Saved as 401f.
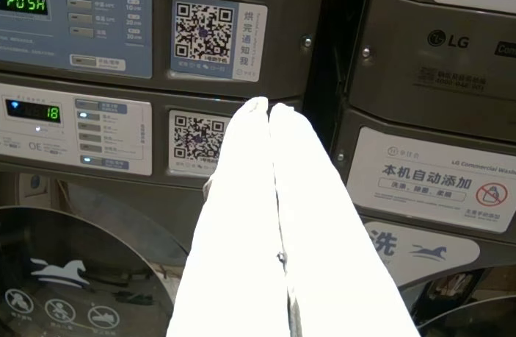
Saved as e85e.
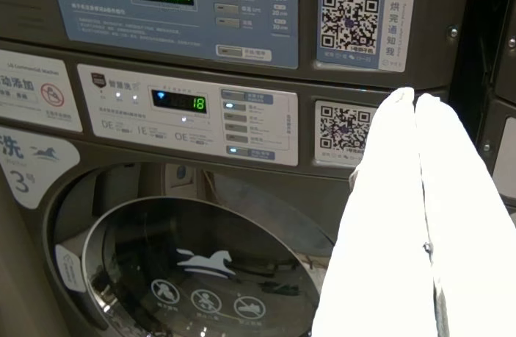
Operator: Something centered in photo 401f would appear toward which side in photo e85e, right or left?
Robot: right
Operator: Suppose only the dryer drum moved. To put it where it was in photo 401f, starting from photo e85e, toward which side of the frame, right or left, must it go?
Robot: left
